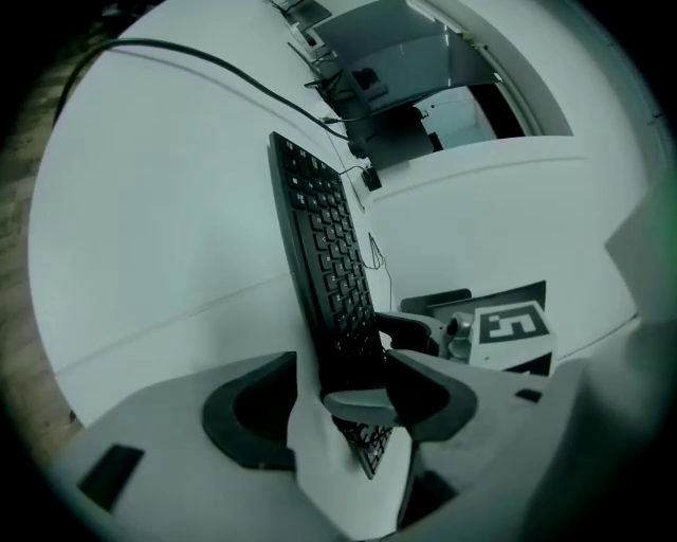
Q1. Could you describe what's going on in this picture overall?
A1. A wide, fisheye view looks past a gripper's dark-tipped fingers at a black keyboard on a white tabletop. Another gripper-like device with a black-and-white square marker is on the right, and a black cable runs across the table. Dark screen-like panels and more cables can be seen toward the top.

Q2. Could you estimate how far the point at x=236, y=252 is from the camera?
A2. approximately 92 mm

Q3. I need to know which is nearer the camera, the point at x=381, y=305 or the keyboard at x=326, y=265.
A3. the keyboard at x=326, y=265

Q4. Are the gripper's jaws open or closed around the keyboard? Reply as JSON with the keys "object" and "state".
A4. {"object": "gripper jaws", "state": "open"}

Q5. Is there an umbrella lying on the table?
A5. No, there is no umbrella on the table.

